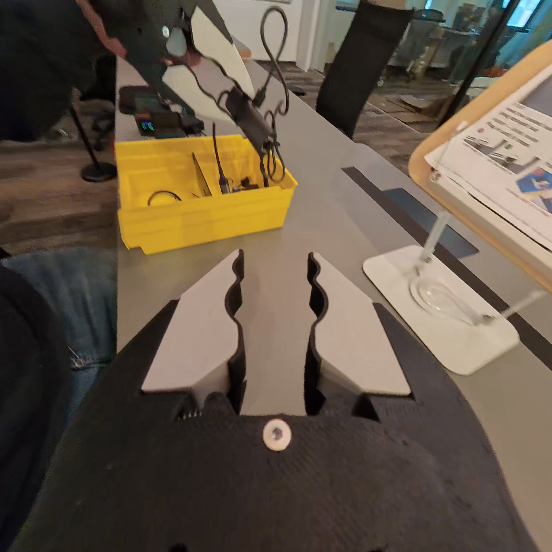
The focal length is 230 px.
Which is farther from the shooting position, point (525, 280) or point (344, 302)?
point (525, 280)

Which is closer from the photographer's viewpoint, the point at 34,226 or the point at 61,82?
the point at 61,82

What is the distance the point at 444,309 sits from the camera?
1.249 feet

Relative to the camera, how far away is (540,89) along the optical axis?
27.3 centimetres

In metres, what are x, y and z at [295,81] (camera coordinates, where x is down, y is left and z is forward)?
(-3.169, -0.326, 3.779)

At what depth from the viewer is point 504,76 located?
0.307 m

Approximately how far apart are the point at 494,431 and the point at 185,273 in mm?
478

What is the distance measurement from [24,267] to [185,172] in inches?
12.74

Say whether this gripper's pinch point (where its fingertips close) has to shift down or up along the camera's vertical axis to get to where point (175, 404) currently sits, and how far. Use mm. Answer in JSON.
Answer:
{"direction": "down", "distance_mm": 47}

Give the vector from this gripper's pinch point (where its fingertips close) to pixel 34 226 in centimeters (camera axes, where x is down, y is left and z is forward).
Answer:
(-27.1, 140.4, 119.6)

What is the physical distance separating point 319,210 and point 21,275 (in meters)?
0.530

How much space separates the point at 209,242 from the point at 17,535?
0.389 m

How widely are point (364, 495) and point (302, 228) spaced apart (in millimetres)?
471

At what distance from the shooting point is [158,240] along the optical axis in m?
0.389

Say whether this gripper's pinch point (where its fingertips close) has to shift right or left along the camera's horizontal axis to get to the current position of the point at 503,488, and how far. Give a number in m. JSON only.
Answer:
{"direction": "right", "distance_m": 0.045}

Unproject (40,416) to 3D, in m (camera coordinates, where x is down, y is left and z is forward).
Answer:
(0.147, 0.246, 0.242)

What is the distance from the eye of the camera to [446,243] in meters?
0.505

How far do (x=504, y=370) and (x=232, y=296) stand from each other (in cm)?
44.1

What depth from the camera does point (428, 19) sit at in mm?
3956

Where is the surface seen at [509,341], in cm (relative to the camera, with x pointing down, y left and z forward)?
(10.3, -36.4, 36.2)

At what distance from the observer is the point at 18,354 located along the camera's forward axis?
249 mm

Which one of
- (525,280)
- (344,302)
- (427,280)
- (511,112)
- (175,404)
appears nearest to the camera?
(175,404)

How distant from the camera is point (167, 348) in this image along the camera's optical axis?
7.3cm

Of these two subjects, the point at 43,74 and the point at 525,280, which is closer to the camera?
the point at 43,74

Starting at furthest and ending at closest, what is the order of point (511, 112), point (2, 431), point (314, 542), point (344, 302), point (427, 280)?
point (427, 280) → point (511, 112) → point (2, 431) → point (344, 302) → point (314, 542)

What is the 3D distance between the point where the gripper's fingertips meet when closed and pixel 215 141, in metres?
0.419

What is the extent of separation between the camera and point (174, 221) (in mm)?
369
